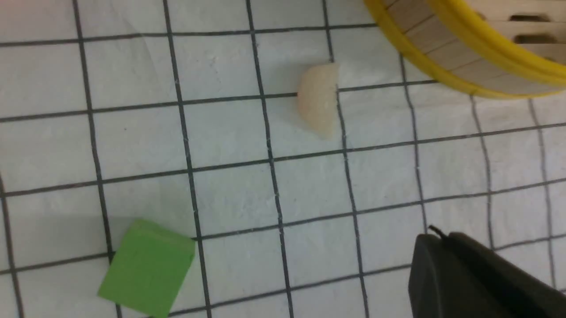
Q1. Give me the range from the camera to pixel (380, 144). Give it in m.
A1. About 0.26 meters.

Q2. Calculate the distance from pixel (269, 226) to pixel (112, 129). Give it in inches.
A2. They're about 4 inches apart.

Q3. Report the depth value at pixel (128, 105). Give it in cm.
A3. About 23 centimeters from the camera.

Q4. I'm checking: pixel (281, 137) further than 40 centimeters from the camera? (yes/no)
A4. no

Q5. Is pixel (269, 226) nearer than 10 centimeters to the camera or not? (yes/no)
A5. no

